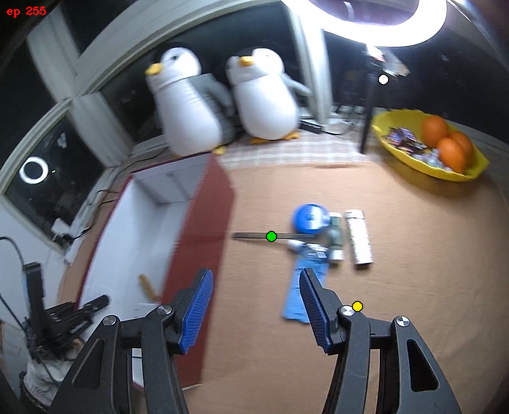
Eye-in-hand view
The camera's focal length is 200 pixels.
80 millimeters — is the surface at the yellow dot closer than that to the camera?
no

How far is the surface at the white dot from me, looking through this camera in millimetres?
230

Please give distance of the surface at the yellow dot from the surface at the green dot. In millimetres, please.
152

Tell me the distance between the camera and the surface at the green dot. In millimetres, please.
277

